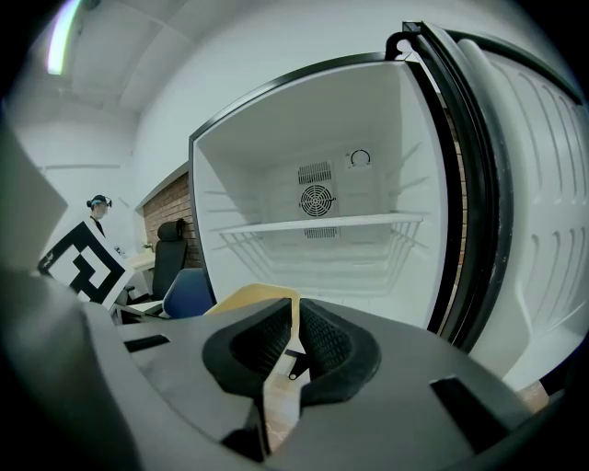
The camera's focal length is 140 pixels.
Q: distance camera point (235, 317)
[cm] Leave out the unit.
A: 7.0
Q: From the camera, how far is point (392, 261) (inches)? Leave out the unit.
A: 10.8
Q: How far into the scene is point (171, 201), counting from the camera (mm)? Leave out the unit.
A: 1065
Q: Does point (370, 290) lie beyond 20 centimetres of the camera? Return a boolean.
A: True
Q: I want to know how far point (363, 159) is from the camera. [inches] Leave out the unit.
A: 11.7
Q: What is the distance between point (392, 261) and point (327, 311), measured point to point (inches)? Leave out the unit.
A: 10.8
